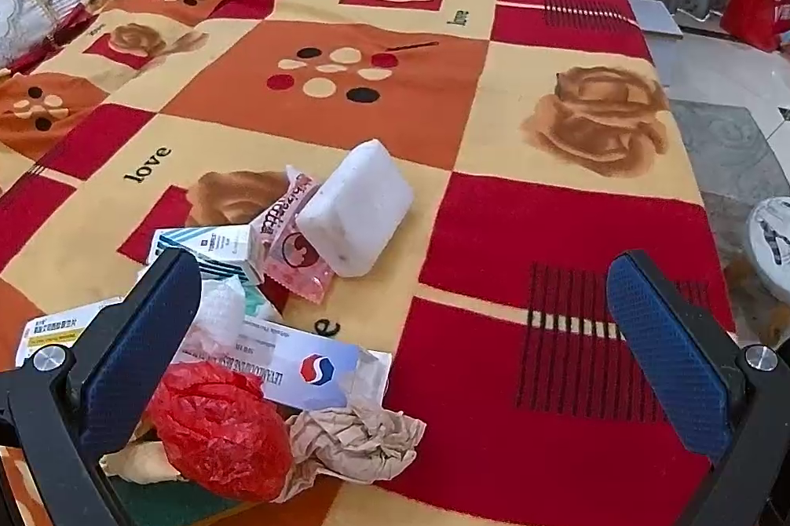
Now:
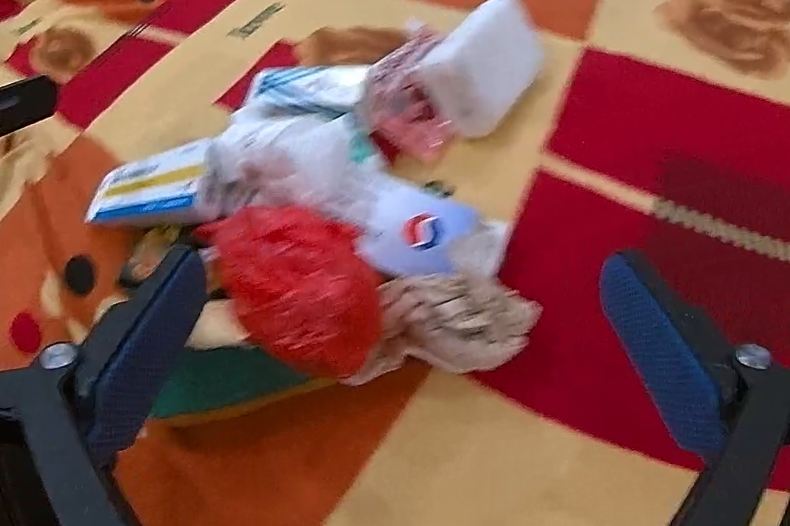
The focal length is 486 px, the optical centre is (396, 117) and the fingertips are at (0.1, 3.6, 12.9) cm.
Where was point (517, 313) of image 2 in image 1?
[404, 433]
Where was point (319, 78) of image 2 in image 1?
[211, 237]
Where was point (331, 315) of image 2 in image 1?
[247, 457]
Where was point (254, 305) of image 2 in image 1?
[182, 452]
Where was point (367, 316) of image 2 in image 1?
[277, 452]
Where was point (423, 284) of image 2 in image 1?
[322, 417]
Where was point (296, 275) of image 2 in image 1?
[213, 424]
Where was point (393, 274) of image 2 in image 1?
[296, 409]
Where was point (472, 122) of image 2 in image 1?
[350, 265]
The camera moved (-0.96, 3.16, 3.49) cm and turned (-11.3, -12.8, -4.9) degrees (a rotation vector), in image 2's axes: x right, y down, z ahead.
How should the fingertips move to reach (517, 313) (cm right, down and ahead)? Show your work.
In image 1: (404, 433)
Lens distortion: too large to triangulate
Depth by eye ≈ 19.3 cm
Right of the camera ≈ 5.2 cm
Down from the camera ≈ 8.5 cm
From the fingertips = (right, down, depth) - fingertips = (5.2, 8.5, 19.3) - (0.1, 3.6, 12.9) = (5.1, 4.9, 6.4) cm
Between the fingers? no
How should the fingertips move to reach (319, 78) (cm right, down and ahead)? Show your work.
In image 1: (211, 237)
Lens distortion: too large to triangulate
Depth by eye ≈ 27.6 cm
Right of the camera = (x - centre x) × depth / focal length = (319 - 396) × 27.6 / 486 = -4.4 cm
Down from the camera = (y - centre y) × depth / focal length = (78 - 117) × 27.6 / 486 = -2.2 cm
From the fingertips = (right, down, depth) - fingertips = (-4.4, -2.2, 27.6) - (0.1, 3.6, 12.9) = (-4.5, -5.8, 14.7) cm
Between the fingers? no
